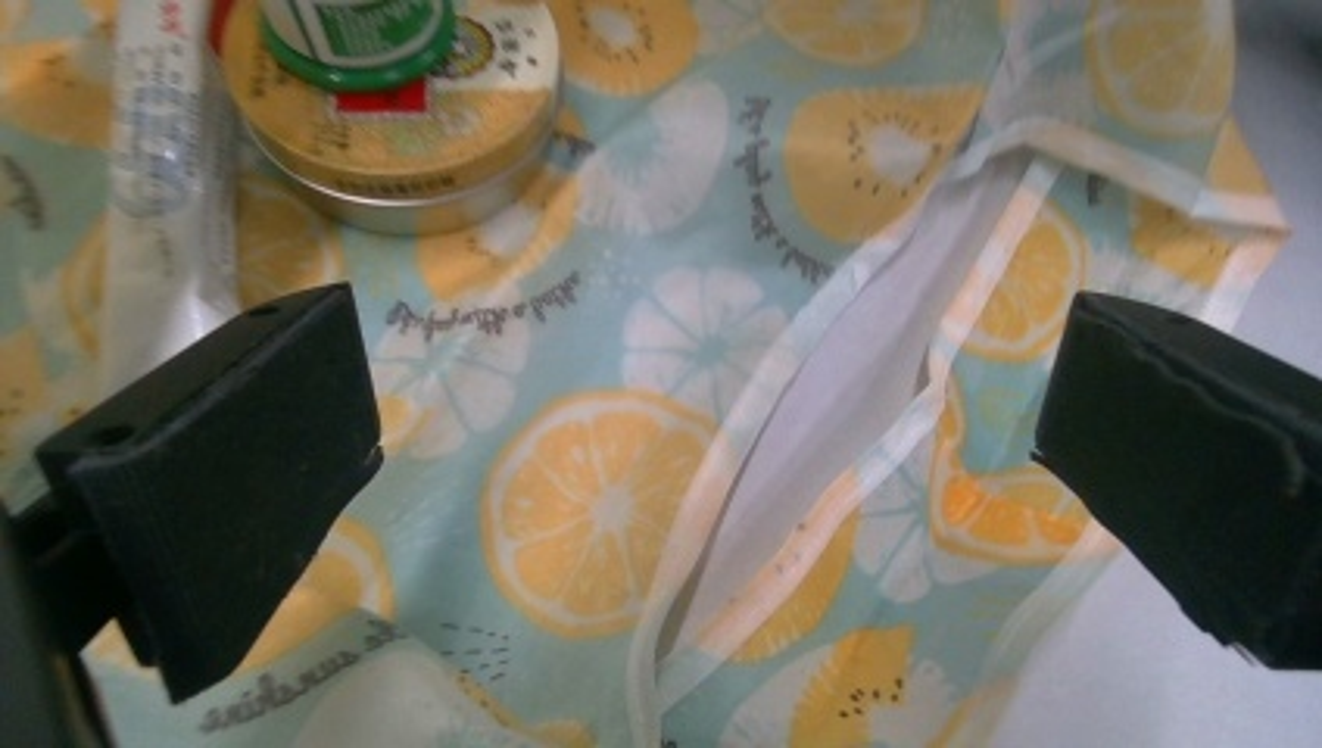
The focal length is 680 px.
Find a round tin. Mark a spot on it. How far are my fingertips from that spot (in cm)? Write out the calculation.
Where the fingertips would meet: pixel (690, 344), depth ≈ 10.8 cm
Round tin: pixel (410, 160), depth ≈ 13.6 cm
Forward = object depth - fingertip depth = 13.6 - 10.8 = 2.8 cm
Right of the fingertips ≈ -5.5 cm
Down from the fingertips ≈ -3.9 cm
Total distance = √(forward² + right² + down²) = √(2.8² + (-5.5)² + (-3.9)²) = 7.3 cm
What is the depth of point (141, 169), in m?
0.130
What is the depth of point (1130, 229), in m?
0.173
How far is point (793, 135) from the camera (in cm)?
15.1
